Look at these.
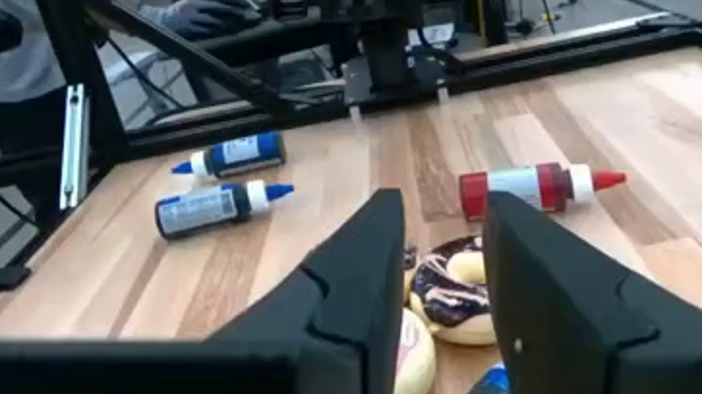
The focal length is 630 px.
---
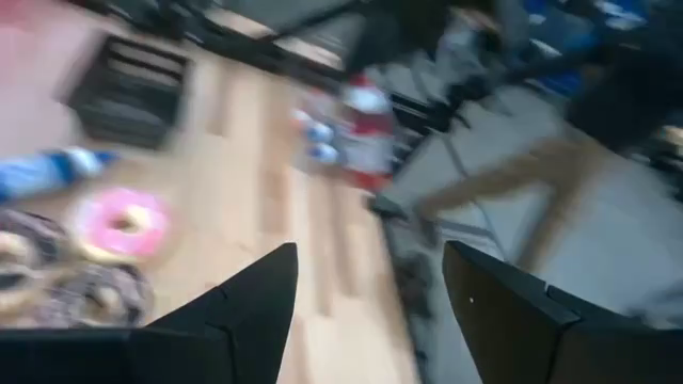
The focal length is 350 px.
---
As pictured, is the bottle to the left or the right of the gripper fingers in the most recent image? left
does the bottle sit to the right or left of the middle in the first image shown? right
